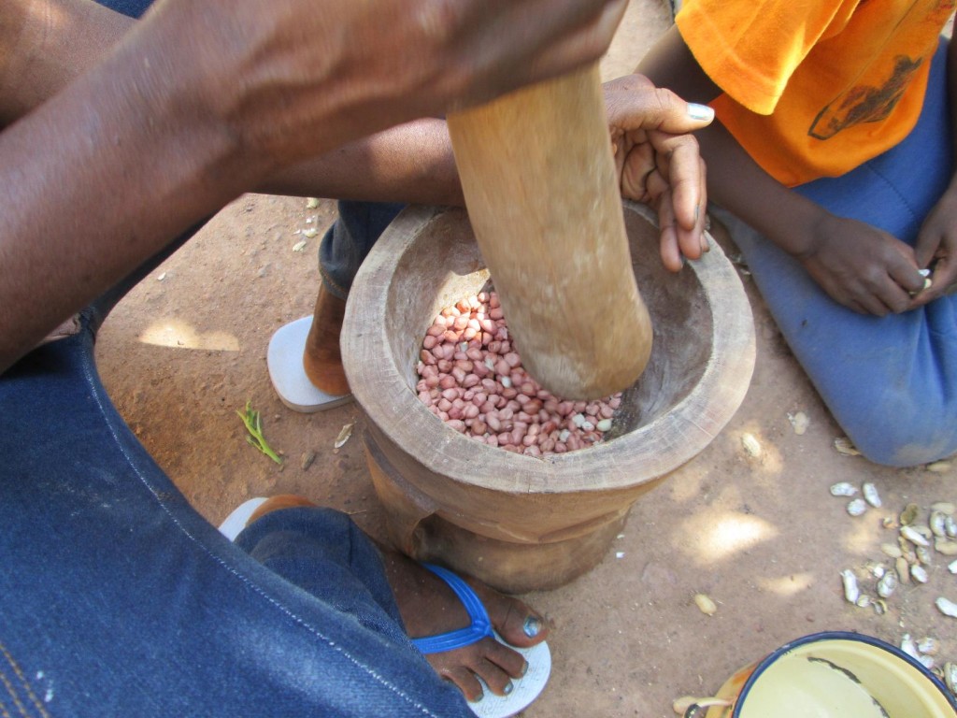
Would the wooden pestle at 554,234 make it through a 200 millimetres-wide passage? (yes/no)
yes
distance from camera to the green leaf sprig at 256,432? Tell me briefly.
The green leaf sprig at 256,432 sits about 908 millimetres away.
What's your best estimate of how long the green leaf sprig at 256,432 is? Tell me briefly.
Estimated 68 millimetres.
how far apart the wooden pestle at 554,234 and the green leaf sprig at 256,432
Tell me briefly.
approx 509 millimetres
